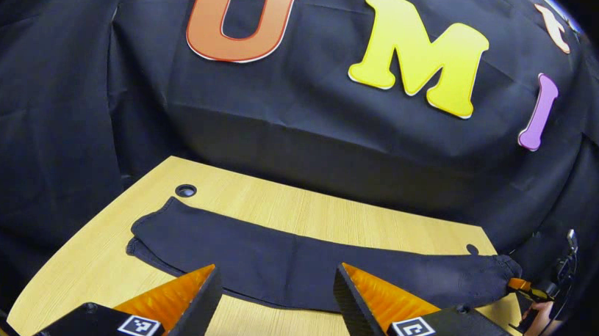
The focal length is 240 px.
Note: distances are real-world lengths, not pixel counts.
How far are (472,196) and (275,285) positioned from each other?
0.683 meters

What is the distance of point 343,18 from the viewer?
1.436 ft

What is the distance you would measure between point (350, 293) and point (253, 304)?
275mm

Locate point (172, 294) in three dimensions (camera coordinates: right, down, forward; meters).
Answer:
(-0.064, 0.074, 0.091)

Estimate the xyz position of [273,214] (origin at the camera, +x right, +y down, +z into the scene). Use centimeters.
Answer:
(-5.9, 12.2, 53.1)

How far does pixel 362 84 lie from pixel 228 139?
38.0 centimetres

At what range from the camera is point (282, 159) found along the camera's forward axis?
0.627m

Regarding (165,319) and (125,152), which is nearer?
(165,319)

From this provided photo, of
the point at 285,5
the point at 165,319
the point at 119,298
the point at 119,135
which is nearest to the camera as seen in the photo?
the point at 165,319

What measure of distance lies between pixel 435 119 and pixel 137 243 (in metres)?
0.734

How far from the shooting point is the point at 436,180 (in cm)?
60.8

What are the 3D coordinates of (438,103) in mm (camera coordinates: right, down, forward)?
(356, -189, 506)

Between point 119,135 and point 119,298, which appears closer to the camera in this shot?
point 119,298

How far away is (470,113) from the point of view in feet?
1.632

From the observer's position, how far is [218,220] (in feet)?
1.474

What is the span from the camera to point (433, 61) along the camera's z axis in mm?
458

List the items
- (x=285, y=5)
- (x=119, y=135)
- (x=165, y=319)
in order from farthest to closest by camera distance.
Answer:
(x=119, y=135)
(x=285, y=5)
(x=165, y=319)

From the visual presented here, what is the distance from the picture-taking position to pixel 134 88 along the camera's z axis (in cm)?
55.2

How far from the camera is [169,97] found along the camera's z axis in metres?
0.560

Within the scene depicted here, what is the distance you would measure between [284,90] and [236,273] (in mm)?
458

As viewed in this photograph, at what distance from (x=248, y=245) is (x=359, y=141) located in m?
0.385

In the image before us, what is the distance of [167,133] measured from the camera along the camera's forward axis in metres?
0.631

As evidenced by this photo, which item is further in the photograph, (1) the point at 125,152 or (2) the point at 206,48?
(1) the point at 125,152
